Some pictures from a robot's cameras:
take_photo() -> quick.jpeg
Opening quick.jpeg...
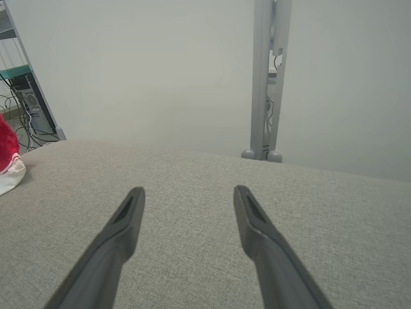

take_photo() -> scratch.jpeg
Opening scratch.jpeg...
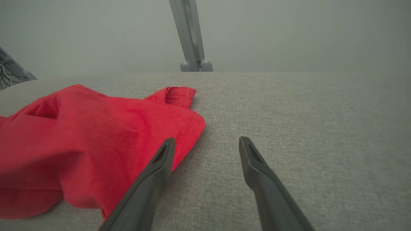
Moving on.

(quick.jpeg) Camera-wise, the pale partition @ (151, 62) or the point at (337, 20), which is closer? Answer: The point at (337, 20).
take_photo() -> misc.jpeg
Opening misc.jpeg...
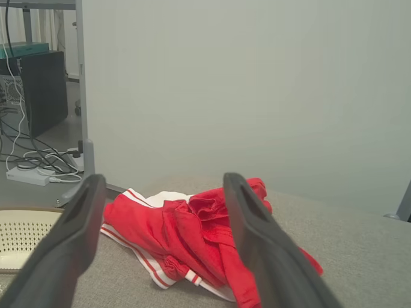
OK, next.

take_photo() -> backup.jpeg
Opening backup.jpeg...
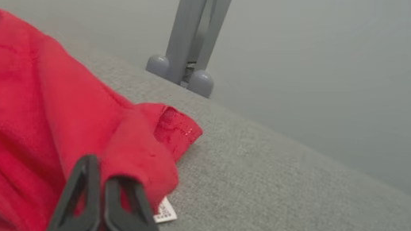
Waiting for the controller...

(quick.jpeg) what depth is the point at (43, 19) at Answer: 779 mm.
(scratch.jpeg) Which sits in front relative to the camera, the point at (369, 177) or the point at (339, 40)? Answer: The point at (369, 177).
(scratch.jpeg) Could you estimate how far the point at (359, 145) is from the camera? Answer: 145 mm.
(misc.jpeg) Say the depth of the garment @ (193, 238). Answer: 310 mm.
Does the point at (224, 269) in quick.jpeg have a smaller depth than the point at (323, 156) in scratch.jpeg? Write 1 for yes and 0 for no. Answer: 0
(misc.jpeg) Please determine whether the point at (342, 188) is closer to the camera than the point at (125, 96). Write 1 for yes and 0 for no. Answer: 1
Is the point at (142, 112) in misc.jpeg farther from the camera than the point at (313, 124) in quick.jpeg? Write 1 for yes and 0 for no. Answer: 1
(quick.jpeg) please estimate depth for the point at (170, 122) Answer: 764 mm.
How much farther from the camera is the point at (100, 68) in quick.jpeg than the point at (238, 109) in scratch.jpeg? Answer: 580 mm.
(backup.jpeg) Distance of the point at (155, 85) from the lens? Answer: 362 mm.
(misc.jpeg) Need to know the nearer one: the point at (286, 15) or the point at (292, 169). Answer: The point at (286, 15).
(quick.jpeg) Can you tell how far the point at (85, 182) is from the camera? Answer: 337 mm.
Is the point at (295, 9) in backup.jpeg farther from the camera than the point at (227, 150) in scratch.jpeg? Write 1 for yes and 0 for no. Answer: 1
